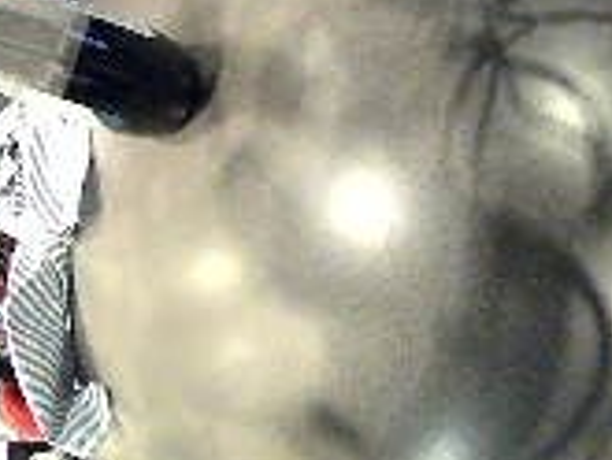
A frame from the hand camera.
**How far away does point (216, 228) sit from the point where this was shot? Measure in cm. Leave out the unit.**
10.9

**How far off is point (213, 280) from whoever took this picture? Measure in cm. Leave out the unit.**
10.9

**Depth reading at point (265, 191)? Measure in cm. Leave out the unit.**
9.7

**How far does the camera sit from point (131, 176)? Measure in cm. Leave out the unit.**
15.0

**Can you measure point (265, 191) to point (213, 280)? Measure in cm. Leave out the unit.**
4.4

